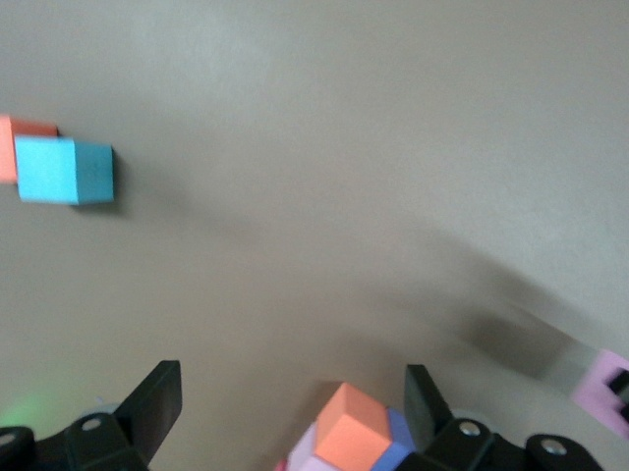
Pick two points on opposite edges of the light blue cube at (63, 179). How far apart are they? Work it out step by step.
Physical size ≈ 6.2 cm
Edges: (63, 203), (65, 138)
Size in the image = √((65 - 63)² + (203 - 138)²) = 65 px
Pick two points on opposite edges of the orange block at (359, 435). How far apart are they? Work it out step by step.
Physical size ≈ 8.3 cm
Edges: (321, 412), (385, 452)
Size in the image = √((385 - 321)² + (452 - 412)²) = 75 px
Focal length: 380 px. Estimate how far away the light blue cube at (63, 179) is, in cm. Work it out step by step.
Distance from the camera = focal length × physical size / size in the image = 380 × 6.2 / 65 = 36.2 cm
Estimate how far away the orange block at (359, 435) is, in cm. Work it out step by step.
Distance from the camera = focal length × physical size / size in the image = 380 × 8.3 / 75 = 42.1 cm
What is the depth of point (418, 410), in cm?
13.0
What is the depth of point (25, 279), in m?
0.45
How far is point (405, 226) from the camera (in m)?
0.41
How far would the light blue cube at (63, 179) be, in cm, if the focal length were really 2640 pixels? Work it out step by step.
Distance from the camera = focal length × physical size / size in the image = 2640 × 6.2 / 65 = 251.8 cm
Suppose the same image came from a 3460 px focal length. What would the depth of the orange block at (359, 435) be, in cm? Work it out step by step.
Distance from the camera = focal length × physical size / size in the image = 3460 × 8.3 / 75 = 382.9 cm
